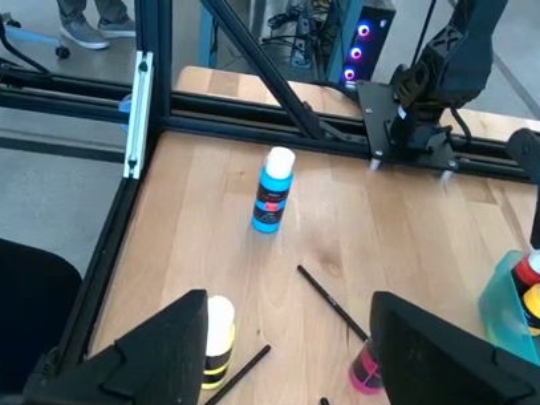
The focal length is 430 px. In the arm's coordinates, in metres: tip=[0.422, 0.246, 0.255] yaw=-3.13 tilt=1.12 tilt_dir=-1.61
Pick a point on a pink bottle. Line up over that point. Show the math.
Pink bottle: pixel (365, 368)
Where the gripper would land: below the image
Gap right in the image ≈ 0.109 m
Gap up in the image ≈ 0.107 m
Image right, in the arm's axes = (cos(yaw), sin(yaw)) = (cos(-3.13), sin(-3.13)) = (-1.000, -0.012)
Image up, in the arm's axes = (-sin(yaw), cos(yaw)) = (0.012, -1.000)
Move = gap right × image right + gap up × image up = 0.109 × (-1.000, -0.012) + 0.107 × (0.012, -1.000) = (-0.108, -0.108) m
Target = tip + move = (0.422, 0.246) + (-0.108, -0.108) = (0.314, 0.138) m
Length of the move = √((-0.108)² + (-0.108)²) = 0.153 m
Lined up before moving (within 0.02 m)? 0.153 ≥ 0.02, so no
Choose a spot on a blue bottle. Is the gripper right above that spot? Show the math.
Blue bottle: pixel (273, 190)
Where the gripper would land: below the image
Gap right in the image ≈ 0.030 m
Gap up in the image ≈ 0.281 m
Image right, in the arm's axes = (cos(yaw), sin(yaw)) = (cos(-3.13), sin(-3.13)) = (-1.000, -0.012)
Image up, in the arm's axes = (-sin(yaw), cos(yaw)) = (0.012, -1.000)
Move = gap right × image right + gap up × image up = 0.030 × (-1.000, -0.012) + 0.281 × (0.012, -1.000) = (-0.027, -0.281) m
Target = tip + move = (0.422, 0.246) + (-0.027, -0.281) = (0.395, -0.035) m
Length of the move = √((-0.027)² + (-0.281)²) = 0.282 m
Lined up (within 0.02 m)? 0.282 ≥ 0.02, so no
